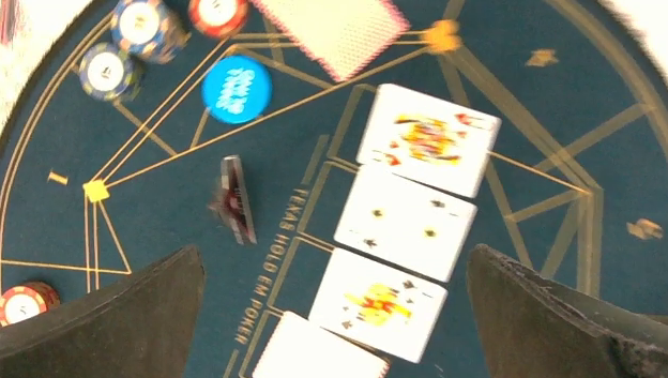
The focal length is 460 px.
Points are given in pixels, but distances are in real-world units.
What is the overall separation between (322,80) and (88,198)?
8.17 inches

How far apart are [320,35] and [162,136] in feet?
0.475

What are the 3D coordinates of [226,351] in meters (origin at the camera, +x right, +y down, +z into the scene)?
(-0.085, 0.129, 0.364)

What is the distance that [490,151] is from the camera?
34.7 centimetres

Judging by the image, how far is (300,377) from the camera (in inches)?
14.21

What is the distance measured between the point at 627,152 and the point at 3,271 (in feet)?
1.633

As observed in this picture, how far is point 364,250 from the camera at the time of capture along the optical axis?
1.163 ft

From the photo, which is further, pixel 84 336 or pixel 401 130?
pixel 401 130

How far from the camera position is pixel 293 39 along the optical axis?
352mm

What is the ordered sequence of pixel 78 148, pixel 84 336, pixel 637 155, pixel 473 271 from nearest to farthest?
pixel 84 336
pixel 473 271
pixel 637 155
pixel 78 148

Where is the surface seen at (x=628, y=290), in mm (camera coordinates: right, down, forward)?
(223, 77, 344)

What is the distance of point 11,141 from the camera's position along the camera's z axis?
369 mm

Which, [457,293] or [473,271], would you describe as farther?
[457,293]

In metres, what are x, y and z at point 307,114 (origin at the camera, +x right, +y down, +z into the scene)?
(-0.020, -0.057, 0.354)

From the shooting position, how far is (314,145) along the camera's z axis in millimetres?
355

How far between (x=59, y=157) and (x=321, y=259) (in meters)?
0.223

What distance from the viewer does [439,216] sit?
13.81 inches

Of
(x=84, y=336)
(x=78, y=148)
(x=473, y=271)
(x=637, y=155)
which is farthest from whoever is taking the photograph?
(x=78, y=148)

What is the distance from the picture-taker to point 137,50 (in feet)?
1.072

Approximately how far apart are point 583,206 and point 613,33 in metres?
0.129

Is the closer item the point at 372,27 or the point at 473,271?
the point at 473,271

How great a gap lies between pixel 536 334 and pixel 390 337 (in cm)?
27.4

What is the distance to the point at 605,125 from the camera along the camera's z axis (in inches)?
13.46
